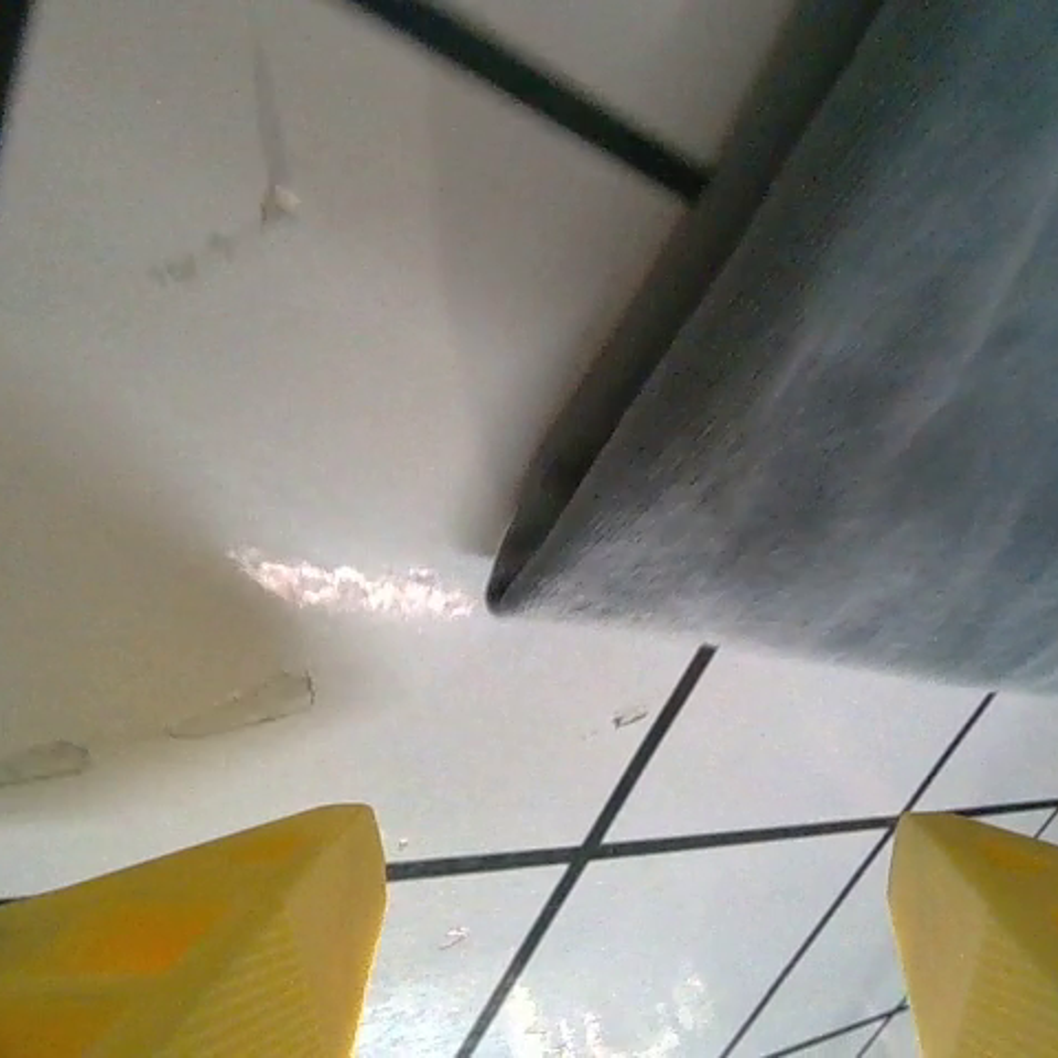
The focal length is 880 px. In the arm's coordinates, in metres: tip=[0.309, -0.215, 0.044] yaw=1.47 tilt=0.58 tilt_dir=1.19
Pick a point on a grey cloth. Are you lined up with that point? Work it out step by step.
Grey cloth: at (984, 424)
Going straight down, the gripper lands at: (510, 679)
Offset right in the image: about 0.071 m
Offset up in the image: about 0.022 m
Image right, in the arm's axes = (cos(yaw), sin(yaw)) = (cos(1.47), sin(1.47)) = (0.101, 0.995)
Image up, in the arm's axes = (-sin(yaw), cos(yaw)) = (-0.995, 0.101)
Move = offset right * image right + offset up * image up = 0.071 * (0.101, 0.995) + 0.022 * (-0.995, 0.101) = (-0.015, 0.073) m
Target = tip + move = (0.309, -0.215) + (-0.015, 0.073) = (0.294, -0.142) m
Length of the move = sqrt((-0.015)^2 + 0.073^2) = 0.075 m
Lined up (within 0.02 m)? 0.075 >= 0.02, so no
